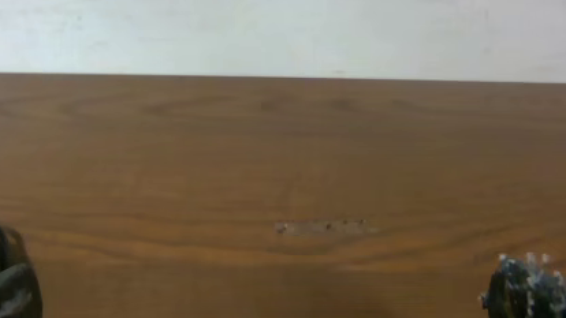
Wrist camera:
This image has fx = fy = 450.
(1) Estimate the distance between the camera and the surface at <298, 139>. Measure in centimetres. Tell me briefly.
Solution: It's about 47.0 cm away.
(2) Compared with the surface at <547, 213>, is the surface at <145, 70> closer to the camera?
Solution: No.
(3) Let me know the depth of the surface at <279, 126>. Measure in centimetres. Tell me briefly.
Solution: Looks like 49.1 cm.
